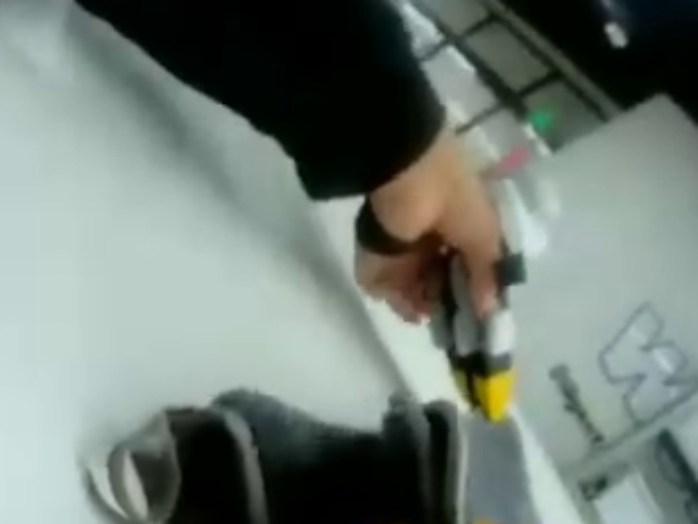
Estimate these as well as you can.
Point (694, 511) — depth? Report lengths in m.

1.9 m.

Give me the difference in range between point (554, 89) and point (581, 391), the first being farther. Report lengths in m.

1.2 m.

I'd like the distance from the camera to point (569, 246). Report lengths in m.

2.6 m.

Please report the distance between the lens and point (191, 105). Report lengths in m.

0.3 m.

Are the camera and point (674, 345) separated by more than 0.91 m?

Yes.

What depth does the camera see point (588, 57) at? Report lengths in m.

3.3 m.

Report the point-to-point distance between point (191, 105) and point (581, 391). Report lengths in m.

2.7 m.

